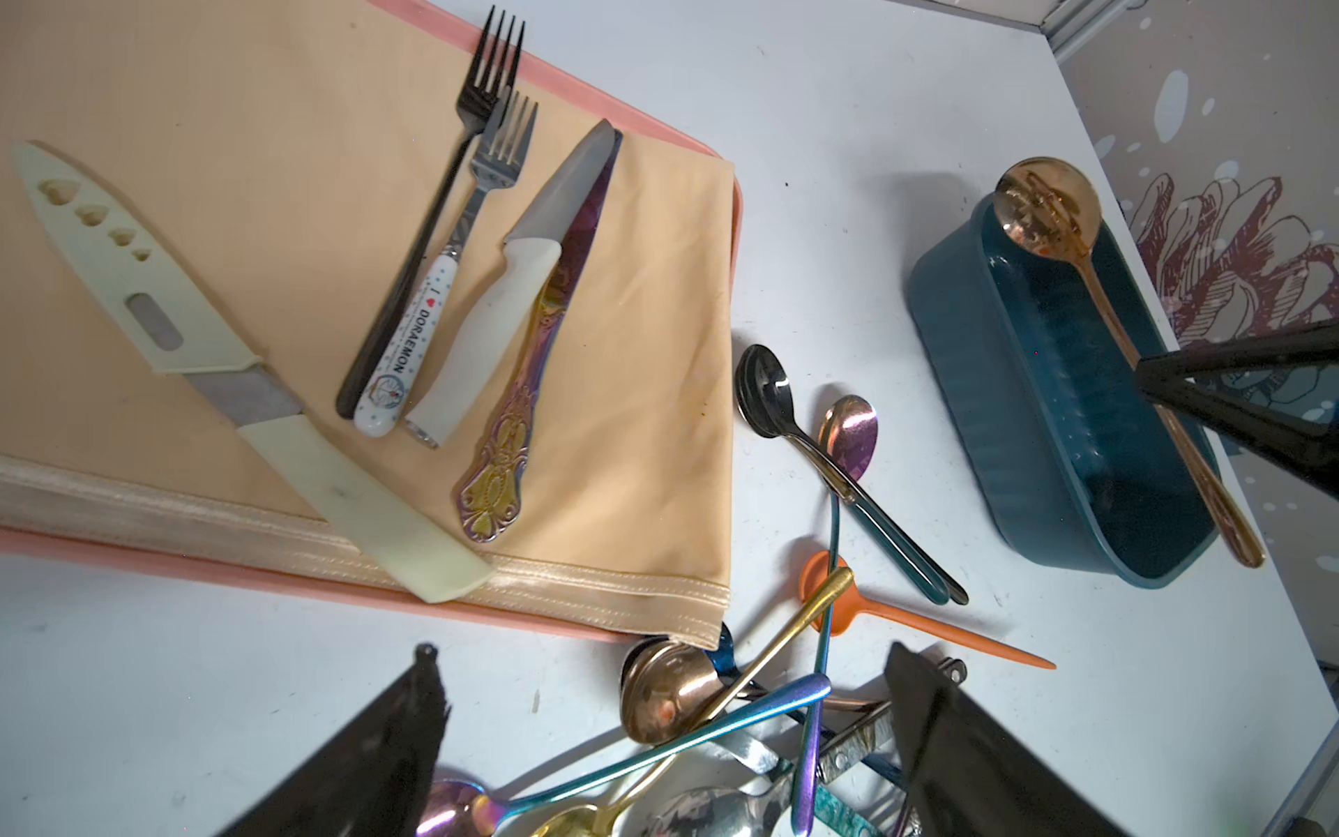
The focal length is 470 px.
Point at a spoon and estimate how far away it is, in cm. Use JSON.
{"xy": [764, 399], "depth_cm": 26.7}
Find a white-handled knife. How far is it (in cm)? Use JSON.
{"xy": [495, 318], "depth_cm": 21.4}
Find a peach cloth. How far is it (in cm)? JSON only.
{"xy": [267, 126], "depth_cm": 21.1}
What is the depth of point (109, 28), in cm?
19.6
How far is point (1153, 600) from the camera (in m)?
0.38
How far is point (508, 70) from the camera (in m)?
0.25
